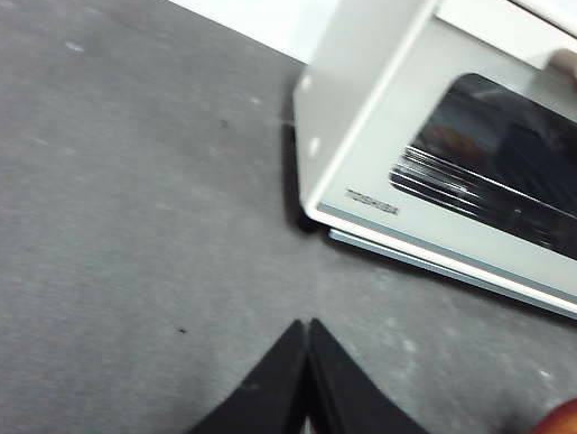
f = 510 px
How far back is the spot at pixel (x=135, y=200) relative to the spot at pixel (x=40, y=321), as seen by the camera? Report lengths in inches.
Around 3.6 inches
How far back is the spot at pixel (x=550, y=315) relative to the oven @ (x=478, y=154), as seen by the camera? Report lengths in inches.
Around 4.9 inches
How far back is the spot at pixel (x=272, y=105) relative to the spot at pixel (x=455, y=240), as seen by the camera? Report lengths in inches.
Around 7.1 inches
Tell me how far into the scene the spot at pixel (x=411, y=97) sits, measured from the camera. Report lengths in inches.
Around 11.8 inches
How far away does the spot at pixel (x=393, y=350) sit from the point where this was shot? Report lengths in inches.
Around 12.8 inches
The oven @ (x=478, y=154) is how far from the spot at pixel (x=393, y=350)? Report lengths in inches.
Around 5.4 inches
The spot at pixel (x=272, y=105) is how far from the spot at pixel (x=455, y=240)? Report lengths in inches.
Around 10.4 inches
